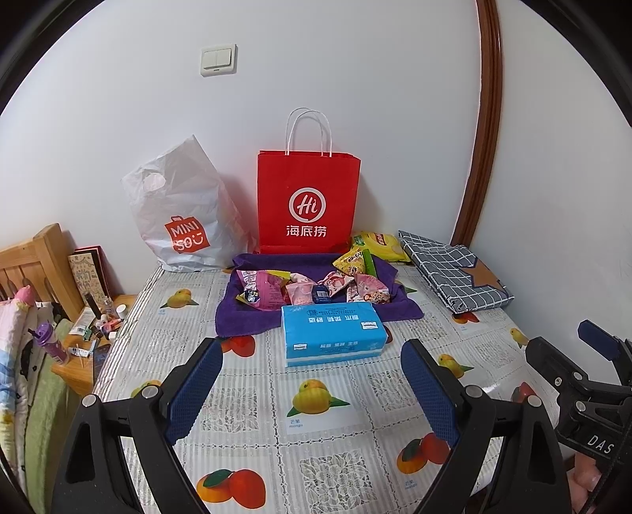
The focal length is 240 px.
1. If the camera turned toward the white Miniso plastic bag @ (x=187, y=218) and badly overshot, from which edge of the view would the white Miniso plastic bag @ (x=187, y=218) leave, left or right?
Right
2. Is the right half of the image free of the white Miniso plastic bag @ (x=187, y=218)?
Yes
